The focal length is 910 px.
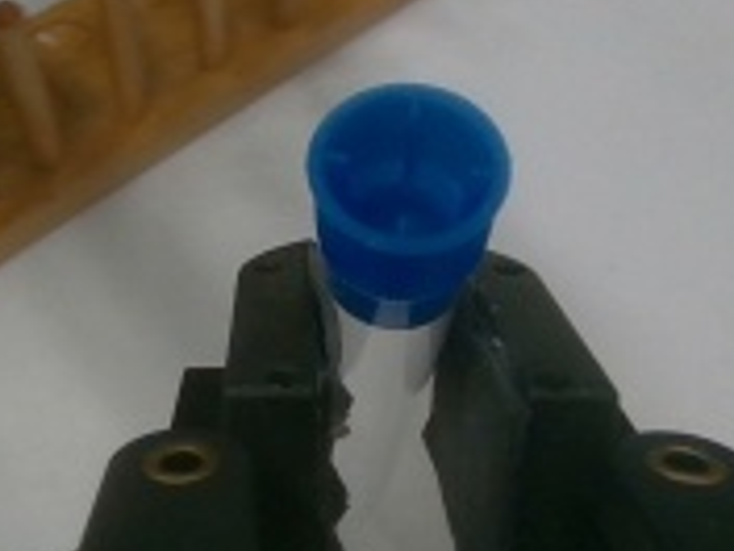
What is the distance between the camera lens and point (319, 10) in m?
0.302

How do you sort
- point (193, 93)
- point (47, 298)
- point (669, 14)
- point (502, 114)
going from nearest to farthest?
point (47, 298) → point (193, 93) → point (502, 114) → point (669, 14)

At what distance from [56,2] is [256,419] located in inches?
10.26

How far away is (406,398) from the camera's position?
0.317 feet

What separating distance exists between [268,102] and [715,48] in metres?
0.157

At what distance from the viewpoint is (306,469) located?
7.6cm

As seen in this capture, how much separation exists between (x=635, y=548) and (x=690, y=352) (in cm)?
20.5

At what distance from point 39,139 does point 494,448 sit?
0.669 feet

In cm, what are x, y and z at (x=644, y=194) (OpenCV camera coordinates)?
(8.5, -2.5, 28.8)

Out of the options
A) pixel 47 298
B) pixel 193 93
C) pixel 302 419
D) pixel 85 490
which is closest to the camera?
pixel 302 419

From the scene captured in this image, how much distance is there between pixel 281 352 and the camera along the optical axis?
79 millimetres

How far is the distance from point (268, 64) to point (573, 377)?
230 mm

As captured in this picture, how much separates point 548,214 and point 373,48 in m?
0.086

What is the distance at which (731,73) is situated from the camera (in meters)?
0.319

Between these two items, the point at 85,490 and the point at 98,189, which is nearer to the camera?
the point at 85,490

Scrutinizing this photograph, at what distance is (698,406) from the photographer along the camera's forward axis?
0.251m

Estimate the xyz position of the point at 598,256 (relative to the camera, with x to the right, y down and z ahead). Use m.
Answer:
(0.067, -0.006, 0.274)

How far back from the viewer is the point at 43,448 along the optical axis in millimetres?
229

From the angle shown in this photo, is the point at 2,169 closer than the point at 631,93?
Yes

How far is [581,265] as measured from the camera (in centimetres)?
27.2

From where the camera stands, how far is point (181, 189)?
0.905 feet

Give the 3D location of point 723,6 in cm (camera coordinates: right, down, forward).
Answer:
(12.7, -9.7, 33.6)
